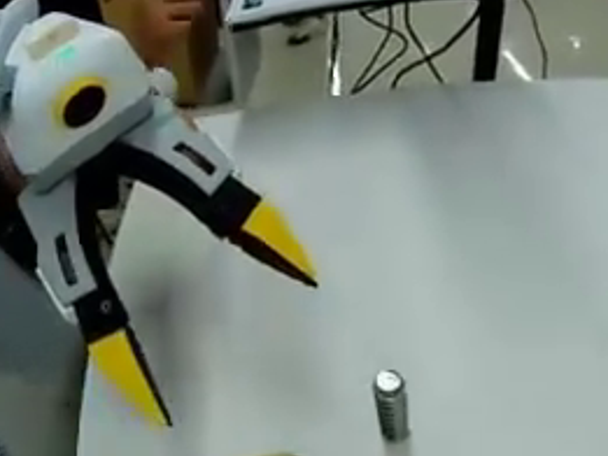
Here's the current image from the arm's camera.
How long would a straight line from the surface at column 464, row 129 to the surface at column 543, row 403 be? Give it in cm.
30.1 centimeters
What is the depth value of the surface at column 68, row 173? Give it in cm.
22.9 centimeters
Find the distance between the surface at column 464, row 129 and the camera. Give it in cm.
46.7 centimeters
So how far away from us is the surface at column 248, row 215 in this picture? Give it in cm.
24.4 centimeters
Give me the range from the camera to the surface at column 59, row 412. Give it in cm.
30.0 centimeters
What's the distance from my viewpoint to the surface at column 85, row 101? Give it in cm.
19.8 centimeters
